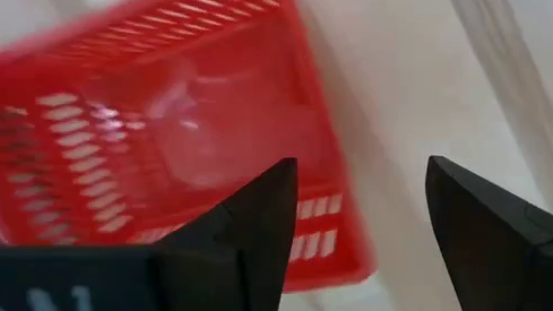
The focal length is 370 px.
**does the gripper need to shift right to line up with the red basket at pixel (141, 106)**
Nope.

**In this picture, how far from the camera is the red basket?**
211 millimeters.

